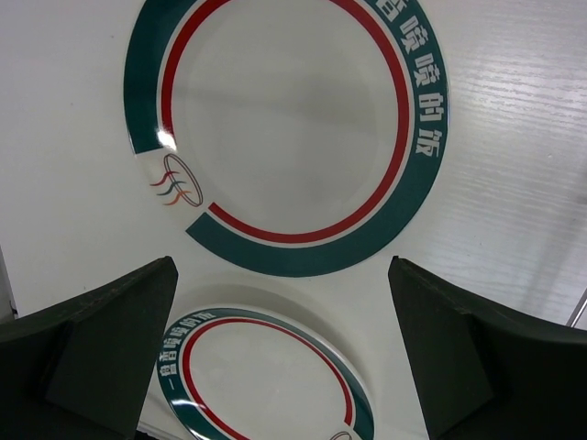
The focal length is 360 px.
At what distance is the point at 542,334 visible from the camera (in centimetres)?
6.8

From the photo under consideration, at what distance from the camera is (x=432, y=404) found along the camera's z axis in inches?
4.06

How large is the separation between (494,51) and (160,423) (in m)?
0.456

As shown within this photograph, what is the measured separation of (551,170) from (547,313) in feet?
0.299

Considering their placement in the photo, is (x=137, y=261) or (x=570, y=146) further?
(x=137, y=261)

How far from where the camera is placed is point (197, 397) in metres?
0.346

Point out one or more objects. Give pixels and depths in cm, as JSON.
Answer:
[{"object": "white plate", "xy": [284, 120], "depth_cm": 22.2}]

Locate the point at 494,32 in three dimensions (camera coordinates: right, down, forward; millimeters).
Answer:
(98, -93, 177)

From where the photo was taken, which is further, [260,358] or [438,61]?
[260,358]

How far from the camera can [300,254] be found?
0.798 ft

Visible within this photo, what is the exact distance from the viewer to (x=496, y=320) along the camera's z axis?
3.13 inches

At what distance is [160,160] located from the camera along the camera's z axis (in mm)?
249

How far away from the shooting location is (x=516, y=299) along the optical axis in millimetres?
223

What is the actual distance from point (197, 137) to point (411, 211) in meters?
0.147

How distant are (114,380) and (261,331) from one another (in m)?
0.201

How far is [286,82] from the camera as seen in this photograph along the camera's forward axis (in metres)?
0.214

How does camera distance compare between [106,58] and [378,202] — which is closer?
[378,202]

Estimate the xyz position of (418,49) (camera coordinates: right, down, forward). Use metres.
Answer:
(0.060, -0.085, 0.177)
